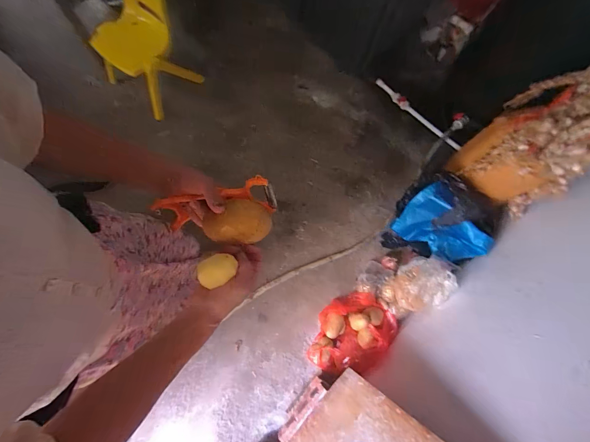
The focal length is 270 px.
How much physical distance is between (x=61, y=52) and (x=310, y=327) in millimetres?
1975

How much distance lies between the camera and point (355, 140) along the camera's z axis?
149.6 cm

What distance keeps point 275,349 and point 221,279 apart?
934mm

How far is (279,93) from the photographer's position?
1.547 m

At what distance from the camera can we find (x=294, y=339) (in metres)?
1.184

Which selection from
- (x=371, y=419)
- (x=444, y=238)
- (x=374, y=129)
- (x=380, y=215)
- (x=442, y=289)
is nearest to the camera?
(x=371, y=419)

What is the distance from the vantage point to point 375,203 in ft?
4.534

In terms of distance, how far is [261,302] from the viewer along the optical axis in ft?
4.086

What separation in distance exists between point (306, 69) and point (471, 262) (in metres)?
1.273

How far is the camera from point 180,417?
42.98 inches

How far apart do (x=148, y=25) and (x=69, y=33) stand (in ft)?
2.167

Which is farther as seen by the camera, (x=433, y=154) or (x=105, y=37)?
(x=433, y=154)

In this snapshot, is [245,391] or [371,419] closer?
[371,419]

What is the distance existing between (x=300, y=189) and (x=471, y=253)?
81.3 centimetres

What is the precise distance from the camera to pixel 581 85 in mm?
846

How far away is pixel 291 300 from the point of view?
124.7cm

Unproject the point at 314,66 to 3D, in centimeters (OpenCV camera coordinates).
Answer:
(11.1, -86.1, 151.0)

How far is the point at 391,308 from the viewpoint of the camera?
1197mm

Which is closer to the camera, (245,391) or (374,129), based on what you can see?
(245,391)

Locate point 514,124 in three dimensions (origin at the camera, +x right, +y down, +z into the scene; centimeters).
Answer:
(78.4, -34.7, 96.9)

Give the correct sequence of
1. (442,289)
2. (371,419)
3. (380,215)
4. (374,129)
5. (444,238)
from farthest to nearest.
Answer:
(374,129) > (380,215) > (444,238) > (442,289) > (371,419)

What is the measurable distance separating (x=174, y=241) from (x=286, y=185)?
785mm

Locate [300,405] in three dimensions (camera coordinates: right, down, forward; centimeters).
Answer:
(2.2, 69.6, 102.1)
